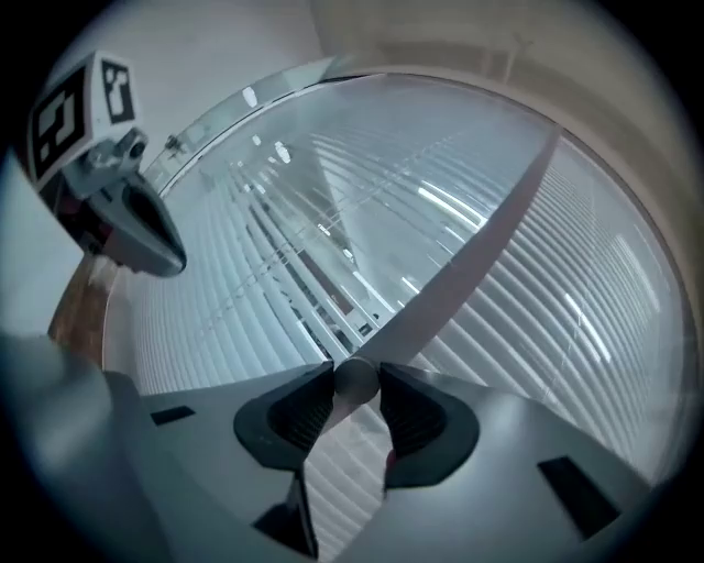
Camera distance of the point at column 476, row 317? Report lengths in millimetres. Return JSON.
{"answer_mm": 118}
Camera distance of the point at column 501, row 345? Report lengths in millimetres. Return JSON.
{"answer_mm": 105}
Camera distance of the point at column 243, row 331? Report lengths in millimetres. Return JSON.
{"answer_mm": 162}
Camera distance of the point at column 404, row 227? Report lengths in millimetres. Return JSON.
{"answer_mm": 171}
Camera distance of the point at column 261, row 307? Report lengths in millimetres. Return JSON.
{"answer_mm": 169}
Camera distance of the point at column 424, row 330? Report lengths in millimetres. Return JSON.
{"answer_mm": 118}
